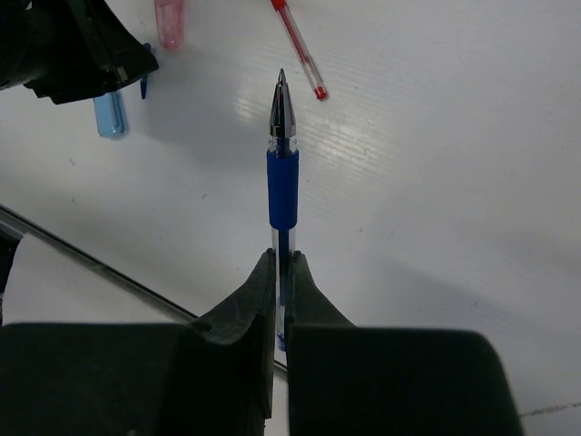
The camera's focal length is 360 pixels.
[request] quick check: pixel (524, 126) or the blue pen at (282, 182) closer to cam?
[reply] blue pen at (282, 182)
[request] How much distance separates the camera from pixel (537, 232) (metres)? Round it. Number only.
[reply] 0.25
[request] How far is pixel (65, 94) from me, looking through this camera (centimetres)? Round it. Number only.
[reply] 26
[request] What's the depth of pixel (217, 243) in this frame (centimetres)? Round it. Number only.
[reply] 33
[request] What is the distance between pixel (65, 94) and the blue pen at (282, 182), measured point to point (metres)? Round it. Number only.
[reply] 0.23
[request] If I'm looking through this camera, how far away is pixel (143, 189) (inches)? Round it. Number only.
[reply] 14
